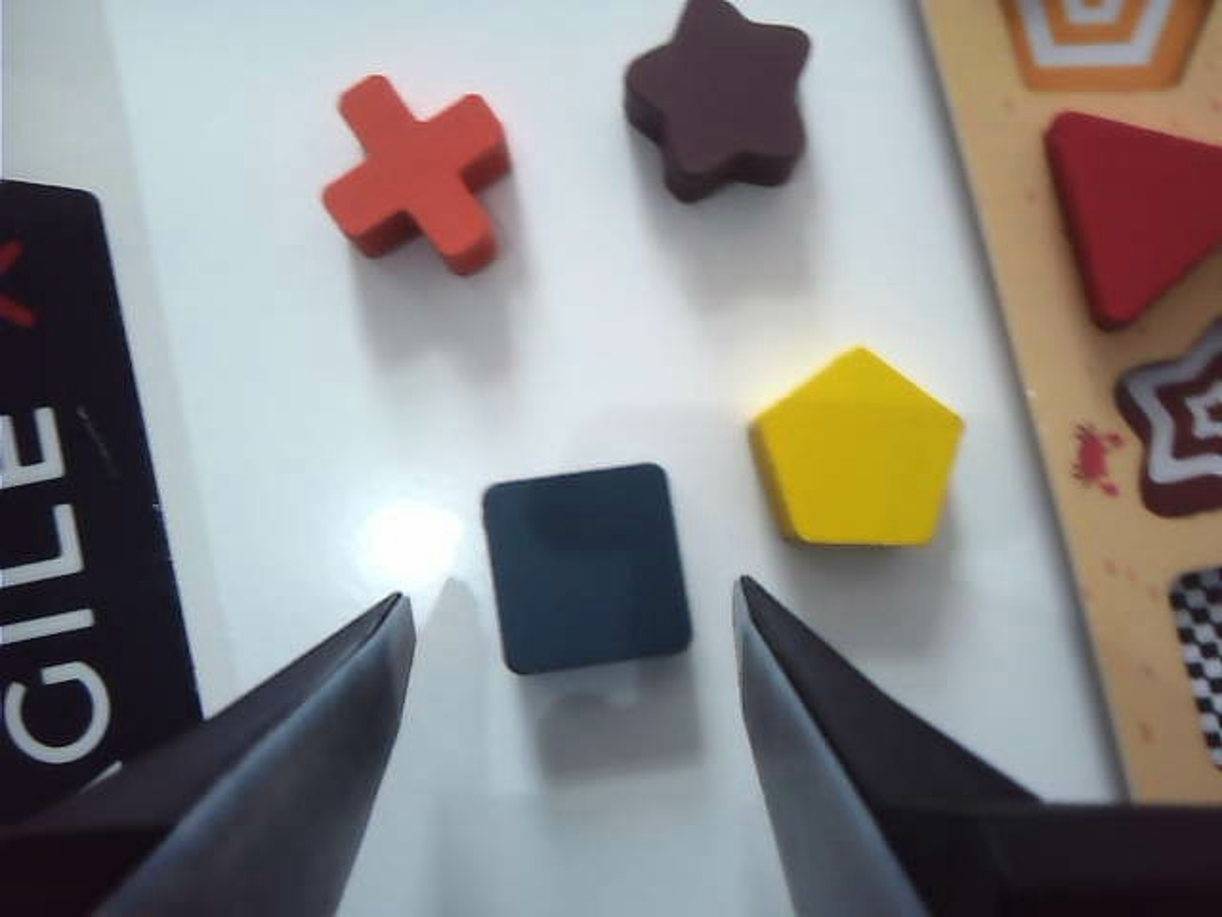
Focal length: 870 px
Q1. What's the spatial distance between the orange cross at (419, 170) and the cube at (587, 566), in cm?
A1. 7.3 centimeters

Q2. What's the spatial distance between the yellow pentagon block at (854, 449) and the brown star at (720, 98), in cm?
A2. 6.5 centimeters

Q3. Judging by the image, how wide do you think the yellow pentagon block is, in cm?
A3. 3.5 centimeters

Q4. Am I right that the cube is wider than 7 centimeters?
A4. nope

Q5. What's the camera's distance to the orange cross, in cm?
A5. 14.9 centimeters

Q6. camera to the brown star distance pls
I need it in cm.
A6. 15.2 centimeters

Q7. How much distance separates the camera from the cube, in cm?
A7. 14.5 centimeters

